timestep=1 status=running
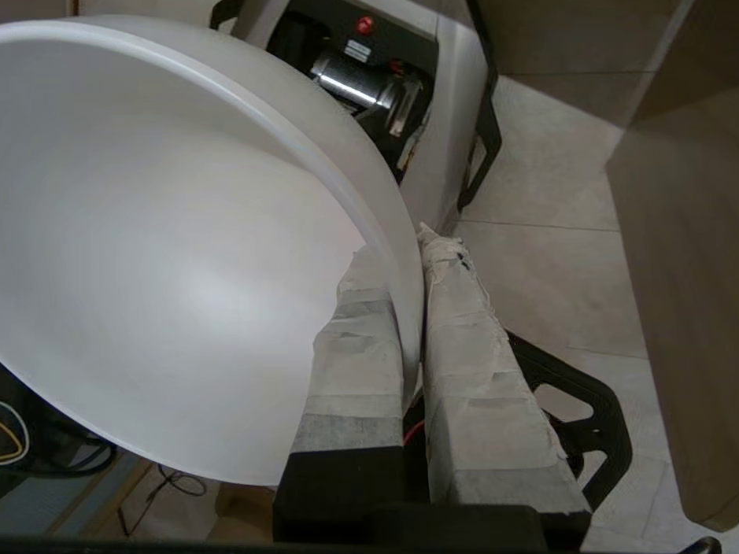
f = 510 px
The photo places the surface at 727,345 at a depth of 15.5 in.
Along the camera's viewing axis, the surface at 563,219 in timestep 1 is 46.2 in out.
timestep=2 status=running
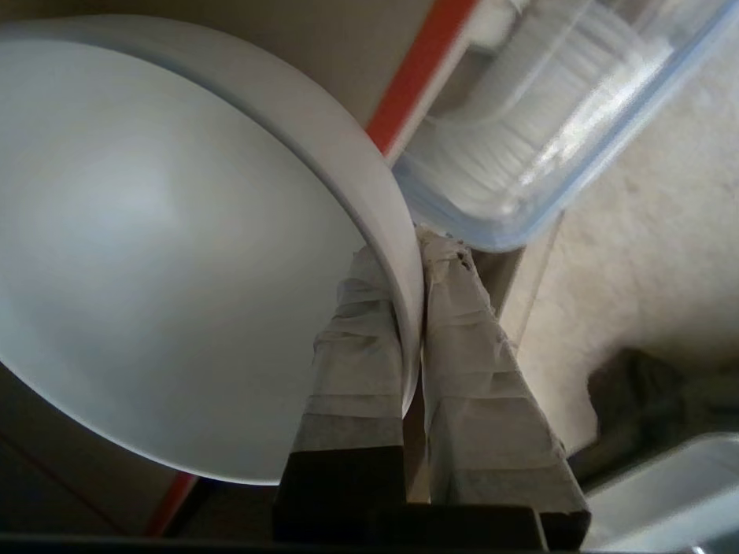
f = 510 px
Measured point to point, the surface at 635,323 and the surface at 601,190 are 7.3 in apart.
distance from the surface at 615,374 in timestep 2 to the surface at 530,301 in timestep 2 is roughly 5.5 in
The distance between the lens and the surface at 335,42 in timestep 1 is 35.1 in.
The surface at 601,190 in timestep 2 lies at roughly 23.7 in from the camera.
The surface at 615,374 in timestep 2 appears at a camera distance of 25.4 in.
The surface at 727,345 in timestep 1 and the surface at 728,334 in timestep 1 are 0.3 in apart.
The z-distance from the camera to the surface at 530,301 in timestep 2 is 28.0 in.
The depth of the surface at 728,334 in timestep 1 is 15.6 in.
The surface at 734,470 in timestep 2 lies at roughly 17.2 in from the camera.
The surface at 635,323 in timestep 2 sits 26.0 in from the camera.
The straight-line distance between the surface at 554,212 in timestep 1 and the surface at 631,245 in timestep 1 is 19.1 in.
